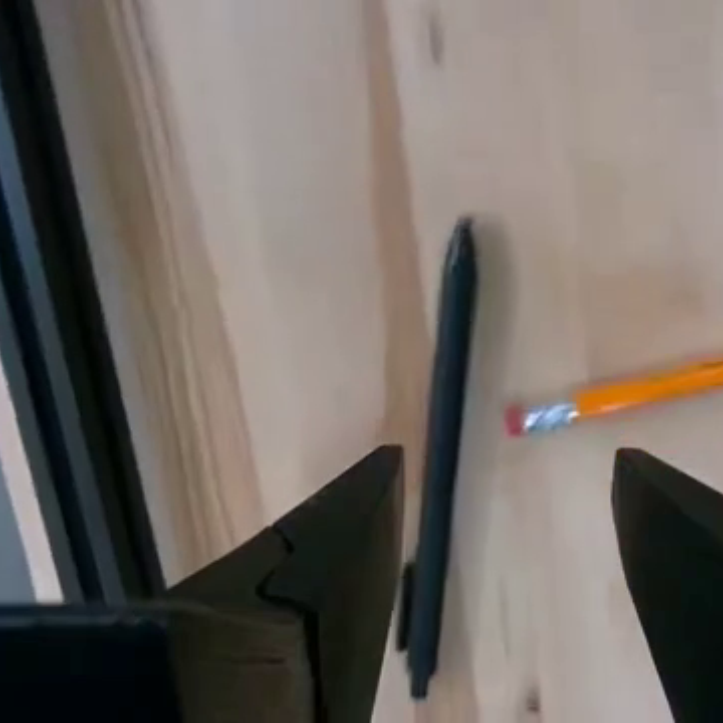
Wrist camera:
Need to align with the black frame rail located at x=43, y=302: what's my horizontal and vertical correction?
Left 128 mm / up 11 mm
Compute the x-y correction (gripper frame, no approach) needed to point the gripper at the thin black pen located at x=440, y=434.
Left 16 mm / down 26 mm
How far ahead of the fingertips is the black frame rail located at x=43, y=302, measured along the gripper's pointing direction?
80 mm
